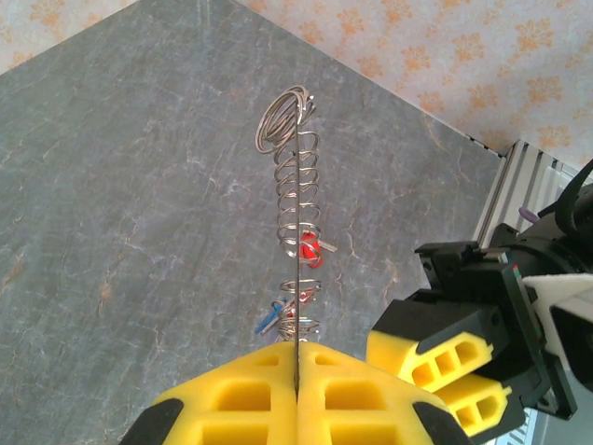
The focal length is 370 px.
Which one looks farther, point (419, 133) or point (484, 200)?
point (419, 133)

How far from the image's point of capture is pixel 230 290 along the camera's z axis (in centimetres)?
44.3

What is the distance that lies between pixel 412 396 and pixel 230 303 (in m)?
0.389

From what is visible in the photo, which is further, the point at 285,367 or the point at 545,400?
the point at 545,400

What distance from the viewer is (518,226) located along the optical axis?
58.9 centimetres

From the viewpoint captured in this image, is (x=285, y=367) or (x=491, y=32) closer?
(x=285, y=367)

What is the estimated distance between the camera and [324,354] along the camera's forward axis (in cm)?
8.2

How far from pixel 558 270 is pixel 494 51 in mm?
535

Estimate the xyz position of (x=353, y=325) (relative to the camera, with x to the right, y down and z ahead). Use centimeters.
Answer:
(7.1, 12.7, 45.5)

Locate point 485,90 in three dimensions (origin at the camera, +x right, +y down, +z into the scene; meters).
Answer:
(0.341, -0.238, 0.663)

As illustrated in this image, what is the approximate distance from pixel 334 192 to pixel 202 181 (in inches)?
7.47

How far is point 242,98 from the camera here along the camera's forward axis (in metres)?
0.597

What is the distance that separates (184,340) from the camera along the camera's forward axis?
0.405 m

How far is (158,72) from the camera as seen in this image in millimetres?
586

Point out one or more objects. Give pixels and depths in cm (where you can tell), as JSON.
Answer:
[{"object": "red key", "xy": [309, 249]}, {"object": "blue key", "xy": [268, 318], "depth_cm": 43.3}]

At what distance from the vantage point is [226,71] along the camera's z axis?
0.619m

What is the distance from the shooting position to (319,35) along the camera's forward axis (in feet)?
2.482

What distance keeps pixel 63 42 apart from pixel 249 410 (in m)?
0.698
